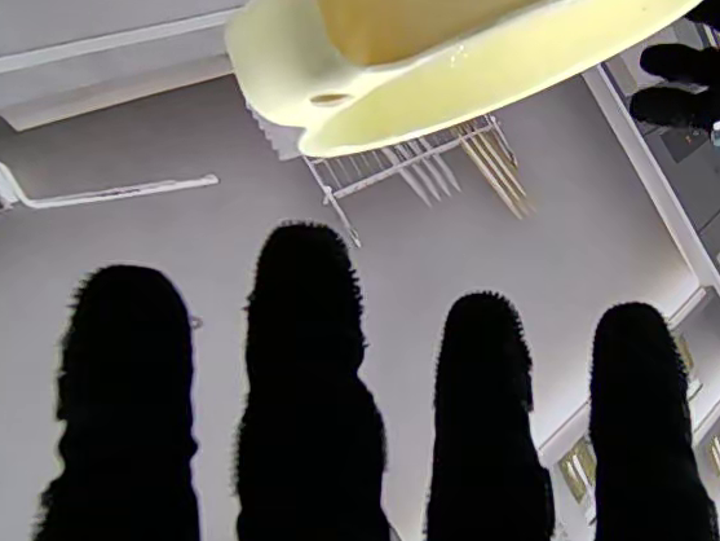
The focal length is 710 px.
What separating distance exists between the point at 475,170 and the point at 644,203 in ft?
0.89

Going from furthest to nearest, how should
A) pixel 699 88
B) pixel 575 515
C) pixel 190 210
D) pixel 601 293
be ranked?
1. pixel 601 293
2. pixel 575 515
3. pixel 190 210
4. pixel 699 88

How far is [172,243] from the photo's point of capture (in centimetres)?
47.0

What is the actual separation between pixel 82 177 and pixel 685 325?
0.64m

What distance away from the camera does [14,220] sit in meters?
0.43

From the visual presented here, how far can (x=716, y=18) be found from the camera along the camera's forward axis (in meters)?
0.38

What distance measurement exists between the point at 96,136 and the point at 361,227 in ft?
0.62

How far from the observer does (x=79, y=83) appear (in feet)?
1.55

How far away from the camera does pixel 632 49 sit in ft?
2.90

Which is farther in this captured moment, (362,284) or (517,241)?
(517,241)

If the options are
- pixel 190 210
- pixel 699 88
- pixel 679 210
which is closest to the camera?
pixel 699 88

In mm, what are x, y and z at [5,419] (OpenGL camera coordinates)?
(-190, -81, -404)

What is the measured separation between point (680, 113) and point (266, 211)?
0.28 metres

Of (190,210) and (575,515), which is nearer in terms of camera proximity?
(190,210)

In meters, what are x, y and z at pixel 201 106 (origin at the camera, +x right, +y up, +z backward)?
(-0.107, 0.113, -0.505)

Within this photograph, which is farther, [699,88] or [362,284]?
[362,284]

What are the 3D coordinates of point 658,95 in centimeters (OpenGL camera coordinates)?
(16.7, 9.8, -38.0)

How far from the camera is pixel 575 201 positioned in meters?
0.71

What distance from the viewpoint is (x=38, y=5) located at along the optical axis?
1.565ft

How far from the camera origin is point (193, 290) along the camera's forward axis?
0.47 m

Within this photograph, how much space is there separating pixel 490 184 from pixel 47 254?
0.37m

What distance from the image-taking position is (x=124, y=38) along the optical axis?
496mm

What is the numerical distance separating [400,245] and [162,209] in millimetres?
180
